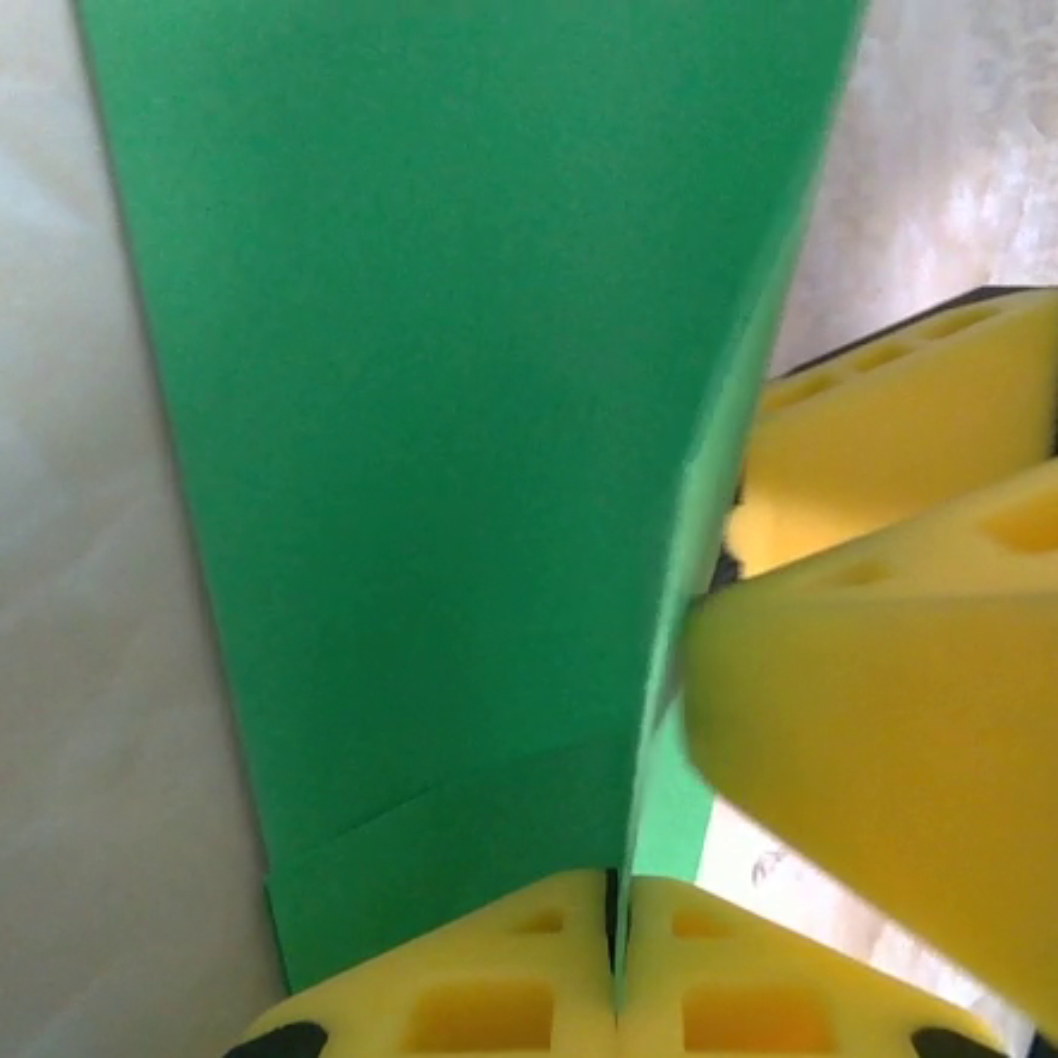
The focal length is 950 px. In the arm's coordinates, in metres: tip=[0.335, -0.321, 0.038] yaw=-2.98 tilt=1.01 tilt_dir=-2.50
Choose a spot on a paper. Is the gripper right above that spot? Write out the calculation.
Paper: pixel (460, 432)
Where the gripper would land: (619, 926)
Error right in the picture ≈ -0.022 m
Error up in the picture ≈ 0.047 m
Picture right, in the arm's axes = (cos(yaw), sin(yaw)) = (cos(-2.98), sin(-2.98)) = (-0.987, -0.161)
Picture up, in the arm's axes = (-sin(yaw), cos(yaw)) = (0.161, -0.987)
Move = error right × picture right + error up × picture up = -0.022 × (-0.987, -0.161) + 0.047 × (0.161, -0.987) = (0.029, -0.043) m
New position = tip + move = (0.335, -0.321) + (0.029, -0.043) = (0.364, -0.364) m
Distance to move = √(0.029² + (-0.043)²) = 0.052 m
Lined up (within 0.02 m)? 0.052 ≥ 0.02, so no
